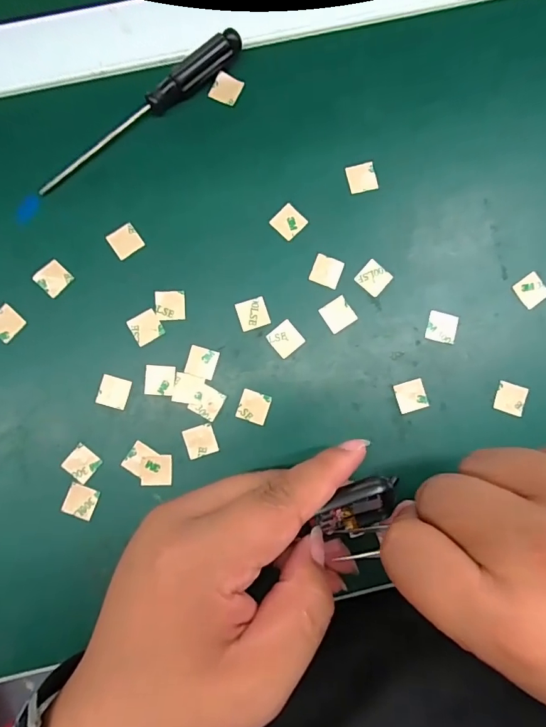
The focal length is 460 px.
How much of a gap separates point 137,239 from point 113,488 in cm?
13.1

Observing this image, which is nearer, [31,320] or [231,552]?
[231,552]

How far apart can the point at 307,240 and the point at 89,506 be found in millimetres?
179

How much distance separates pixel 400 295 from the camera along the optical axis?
0.803ft

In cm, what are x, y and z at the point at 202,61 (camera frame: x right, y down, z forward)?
(-3.7, -15.9, 24.1)

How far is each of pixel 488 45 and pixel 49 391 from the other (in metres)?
0.308

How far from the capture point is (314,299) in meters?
0.243

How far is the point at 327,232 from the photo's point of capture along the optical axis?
0.247 m

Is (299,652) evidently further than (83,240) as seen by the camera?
No

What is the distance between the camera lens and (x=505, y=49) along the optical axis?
26.0cm

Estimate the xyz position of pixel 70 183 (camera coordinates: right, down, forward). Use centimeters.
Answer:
(-10.8, -9.6, 24.5)

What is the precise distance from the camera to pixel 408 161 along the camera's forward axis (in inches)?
9.85

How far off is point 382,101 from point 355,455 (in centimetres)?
19.3

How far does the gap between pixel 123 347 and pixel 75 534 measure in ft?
0.318

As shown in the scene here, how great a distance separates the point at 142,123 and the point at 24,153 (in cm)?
6.5

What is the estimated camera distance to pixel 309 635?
0.165 metres

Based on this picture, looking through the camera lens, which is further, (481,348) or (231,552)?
(481,348)

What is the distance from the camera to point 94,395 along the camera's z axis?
0.777 ft

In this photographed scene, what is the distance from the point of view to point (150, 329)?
239 mm

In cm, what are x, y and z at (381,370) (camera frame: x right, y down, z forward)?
(5.7, 0.4, 24.1)

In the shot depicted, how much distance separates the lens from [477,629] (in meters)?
0.129
